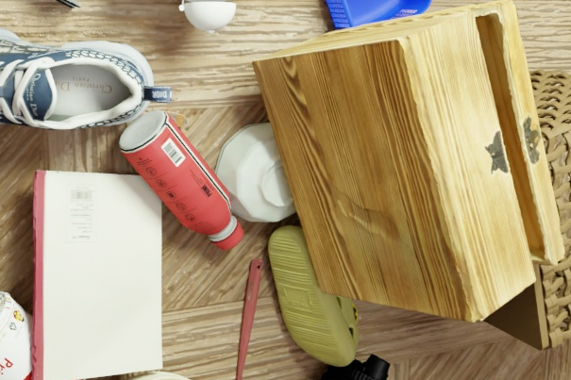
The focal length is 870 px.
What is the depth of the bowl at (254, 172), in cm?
97.7
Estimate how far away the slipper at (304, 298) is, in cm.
103.1
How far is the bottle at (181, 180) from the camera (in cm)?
92.9
